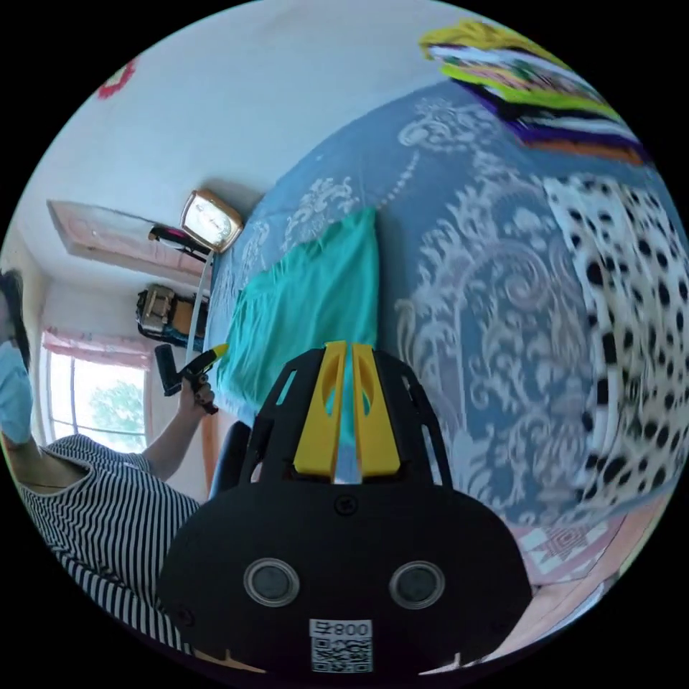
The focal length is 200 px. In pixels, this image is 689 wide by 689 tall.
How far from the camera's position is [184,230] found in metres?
1.170

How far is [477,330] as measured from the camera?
245mm

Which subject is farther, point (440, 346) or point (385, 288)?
point (385, 288)

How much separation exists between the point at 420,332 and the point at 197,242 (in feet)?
6.996

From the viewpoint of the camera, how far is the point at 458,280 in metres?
0.269

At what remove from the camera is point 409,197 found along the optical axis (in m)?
0.345

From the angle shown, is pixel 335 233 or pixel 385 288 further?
pixel 335 233

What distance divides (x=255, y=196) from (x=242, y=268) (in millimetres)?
565

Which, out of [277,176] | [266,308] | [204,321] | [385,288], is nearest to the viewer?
[385,288]

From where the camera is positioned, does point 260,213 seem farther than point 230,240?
No

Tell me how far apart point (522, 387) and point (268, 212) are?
1.244m

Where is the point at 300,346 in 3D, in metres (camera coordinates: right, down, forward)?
(-0.114, -0.009, 0.478)

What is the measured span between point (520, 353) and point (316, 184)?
0.841m

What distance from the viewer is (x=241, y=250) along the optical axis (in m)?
1.097

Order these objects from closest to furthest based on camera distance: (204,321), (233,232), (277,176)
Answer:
(277,176)
(233,232)
(204,321)

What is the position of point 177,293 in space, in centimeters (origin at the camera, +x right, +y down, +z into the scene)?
(-284.3, -93.6, 257.6)

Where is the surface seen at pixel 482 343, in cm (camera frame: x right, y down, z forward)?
(18.4, -0.9, 23.8)

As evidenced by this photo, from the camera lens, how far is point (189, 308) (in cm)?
277.8

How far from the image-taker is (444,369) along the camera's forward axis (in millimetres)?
270

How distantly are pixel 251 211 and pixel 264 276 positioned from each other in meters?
0.911

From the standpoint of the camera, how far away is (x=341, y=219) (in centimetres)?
48.9

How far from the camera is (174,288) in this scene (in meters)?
2.425

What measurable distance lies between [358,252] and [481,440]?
0.389m
